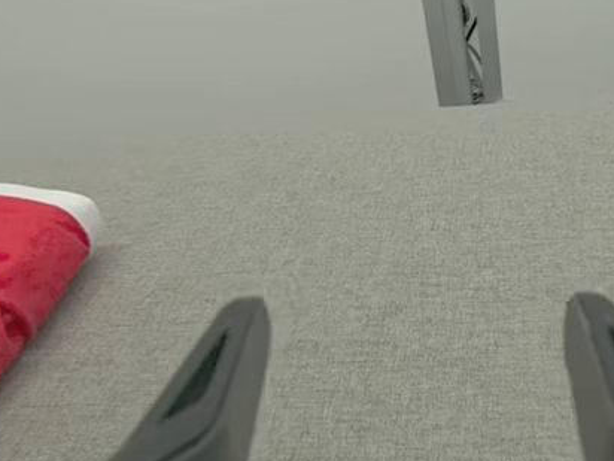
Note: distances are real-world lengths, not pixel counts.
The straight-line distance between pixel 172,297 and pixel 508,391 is 5.5 inches.
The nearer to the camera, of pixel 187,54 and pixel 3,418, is pixel 3,418.
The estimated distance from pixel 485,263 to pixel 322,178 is 4.5 inches.
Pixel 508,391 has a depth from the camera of 8.6 inches.
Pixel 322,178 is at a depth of 14.4 inches.
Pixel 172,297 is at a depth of 11.8 inches.
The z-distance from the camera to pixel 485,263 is 10.8 inches.
